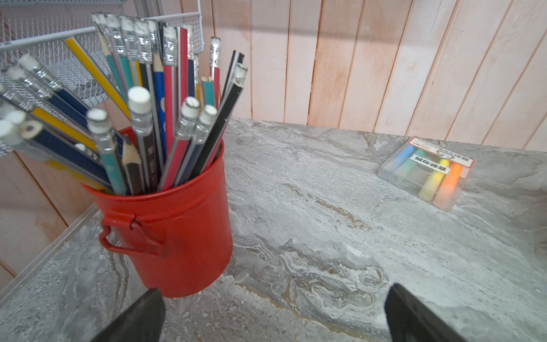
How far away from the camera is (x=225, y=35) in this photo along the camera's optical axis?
1.356ft

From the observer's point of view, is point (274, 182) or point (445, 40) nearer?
point (274, 182)

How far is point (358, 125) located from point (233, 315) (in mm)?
401

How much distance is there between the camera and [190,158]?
0.122 m

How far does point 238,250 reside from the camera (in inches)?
9.39

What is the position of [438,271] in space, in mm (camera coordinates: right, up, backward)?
(165, -94, -226)

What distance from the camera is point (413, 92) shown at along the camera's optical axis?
422mm

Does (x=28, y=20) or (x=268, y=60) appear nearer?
(x=28, y=20)

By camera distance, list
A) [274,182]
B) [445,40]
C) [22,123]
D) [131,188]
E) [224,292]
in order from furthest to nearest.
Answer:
1. [445,40]
2. [274,182]
3. [224,292]
4. [131,188]
5. [22,123]

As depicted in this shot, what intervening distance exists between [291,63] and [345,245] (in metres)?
0.322

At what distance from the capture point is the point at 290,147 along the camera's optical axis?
39.3 centimetres

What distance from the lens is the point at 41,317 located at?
18.6cm

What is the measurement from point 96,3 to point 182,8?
15.1 cm

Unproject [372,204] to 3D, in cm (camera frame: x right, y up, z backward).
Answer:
(12.9, -4.1, -29.4)

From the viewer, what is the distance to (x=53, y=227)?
0.939 ft

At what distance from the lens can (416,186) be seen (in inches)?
12.09

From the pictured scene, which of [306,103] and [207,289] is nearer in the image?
[207,289]

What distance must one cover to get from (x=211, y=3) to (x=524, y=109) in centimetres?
58.7

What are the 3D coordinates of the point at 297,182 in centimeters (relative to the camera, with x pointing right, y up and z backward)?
(3.4, -1.5, -32.3)

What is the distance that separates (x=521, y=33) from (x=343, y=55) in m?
0.272

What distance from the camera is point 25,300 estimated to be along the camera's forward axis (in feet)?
0.643

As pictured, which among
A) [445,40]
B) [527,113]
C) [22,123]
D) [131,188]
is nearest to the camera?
[22,123]
